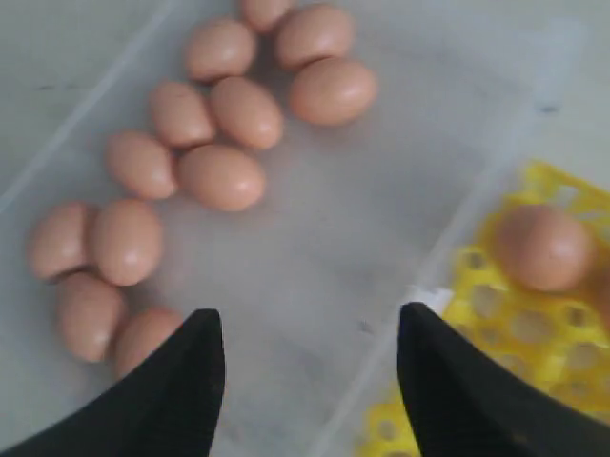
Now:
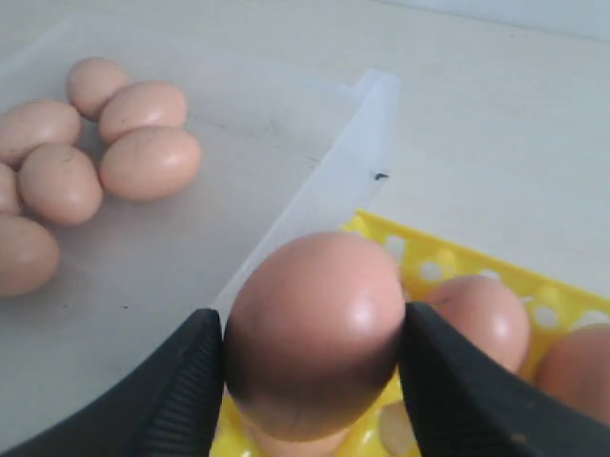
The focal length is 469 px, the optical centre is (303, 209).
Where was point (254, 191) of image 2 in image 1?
[415, 117]
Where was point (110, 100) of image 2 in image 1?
[284, 22]
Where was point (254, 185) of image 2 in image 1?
[414, 110]
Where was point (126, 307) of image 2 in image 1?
[309, 218]
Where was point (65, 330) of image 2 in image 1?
[263, 234]
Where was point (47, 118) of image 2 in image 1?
[230, 42]
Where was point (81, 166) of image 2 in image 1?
[269, 95]
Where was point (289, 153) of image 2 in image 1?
[449, 77]
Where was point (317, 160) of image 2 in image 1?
[478, 86]
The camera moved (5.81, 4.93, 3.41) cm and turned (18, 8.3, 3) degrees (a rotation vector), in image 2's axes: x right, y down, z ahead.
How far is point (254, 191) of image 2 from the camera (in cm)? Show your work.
Same point in image 1: (415, 117)
Lens distortion: small
Without the rotation = (415, 117) rotated by (-18, -8.3, -3) degrees = (343, 263)
Shift in x = 343 - 254 = 89 px
Pixels from centre = 343 - 303 = 40 px
Depth = (focal length · move right - pixels from centre · move ahead) / shift = (469 · 5.81 - 40 · 3.41) / 89 = (2724.89 - 136.4) / 89 = 2588.49 / 89 = 29.1 cm
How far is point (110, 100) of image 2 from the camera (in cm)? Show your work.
Same point in image 1: (284, 22)
Lens distortion: small
Without the rotation = (284, 22) rotated by (-18, -8.3, -3) degrees = (213, 180)
Shift in x = 213 - 110 = 103 px
Pixels from centre = 213 - 303 = -90 px
Depth = (focal length · move right - pixels from centre · move ahead) / shift = (469 · 5.81 - (-90) · 3.41) / 103 = (2724.89 - (-306.9)) / 103 = 3031.79 / 103 = 29.4 cm
